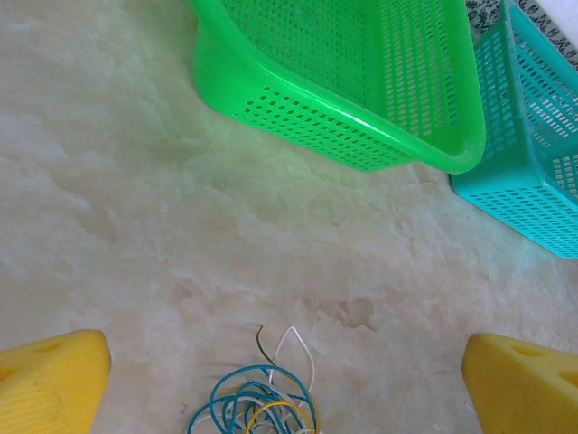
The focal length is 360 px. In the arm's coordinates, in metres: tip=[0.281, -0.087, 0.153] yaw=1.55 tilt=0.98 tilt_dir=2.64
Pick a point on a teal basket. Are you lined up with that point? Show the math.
Teal basket: at (522, 183)
Where the gripper would land if lowered vertically: (145, 353)
Gap right in the picture: about 0.323 m
Gap up in the picture: about 0.164 m
Picture right, in the arm's axes = (cos(yaw), sin(yaw)) = (cos(1.55), sin(1.55)) = (0.021, 1.000)
Picture up, in the arm's axes = (-sin(yaw), cos(yaw)) = (-1.000, 0.021)
Move = gap right * picture right + gap up * picture up = 0.323 * (0.021, 1.000) + 0.164 * (-1.000, 0.021) = (-0.157, 0.326) m
New position = tip + move = (0.281, -0.087) + (-0.157, 0.326) = (0.124, 0.239) m
Length of the move = sqrt((-0.157)^2 + 0.326^2) = 0.362 m
Lined up (within 0.02 m)? 0.362 >= 0.02, so no
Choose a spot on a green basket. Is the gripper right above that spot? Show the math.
Green basket: at (366, 83)
Where the gripper would land if lowered vertically: (145, 353)
Gap right in the picture: about 0.189 m
Gap up in the picture: about 0.278 m
Picture right, in the arm's axes = (cos(yaw), sin(yaw)) = (cos(1.55), sin(1.55)) = (0.021, 1.000)
Picture up, in the arm's axes = (-sin(yaw), cos(yaw)) = (-1.000, 0.021)
Move = gap right * picture right + gap up * picture up = 0.189 * (0.021, 1.000) + 0.278 * (-1.000, 0.021) = (-0.274, 0.195) m
New position = tip + move = (0.281, -0.087) + (-0.274, 0.195) = (0.007, 0.108) m
Length of the move = sqrt((-0.274)^2 + 0.195^2) = 0.336 m
Lined up (within 0.02 m)? 0.336 >= 0.02, so no
